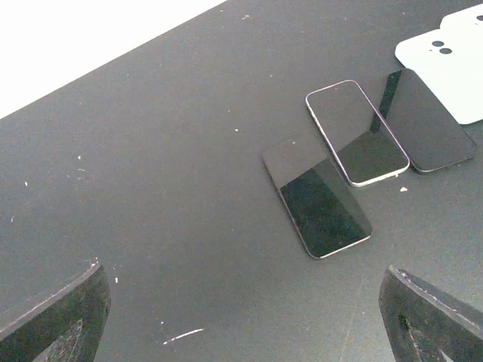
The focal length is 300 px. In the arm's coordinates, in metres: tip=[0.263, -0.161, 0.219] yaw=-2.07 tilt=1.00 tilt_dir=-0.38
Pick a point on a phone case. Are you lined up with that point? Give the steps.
Phone case: at (445, 58)
Going straight down, the gripper lands at: (284, 334)
Error right in the image ≈ 0.233 m
Error up in the image ≈ 0.325 m
Image right, in the arm's axes = (cos(yaw), sin(yaw)) = (cos(-2.07), sin(-2.07)) = (-0.479, -0.878)
Image up, in the arm's axes = (-sin(yaw), cos(yaw)) = (0.878, -0.479)
Move = error right * image right + error up * image up = 0.233 * (-0.479, -0.878) + 0.325 * (0.878, -0.479) = (0.174, -0.360) m
New position = tip + move = (0.263, -0.161) + (0.174, -0.360) = (0.437, -0.521) m
Distance to move = sqrt(0.174^2 + (-0.360)^2) = 0.400 m
Lined up (within 0.02 m)? 0.400 >= 0.02, so no
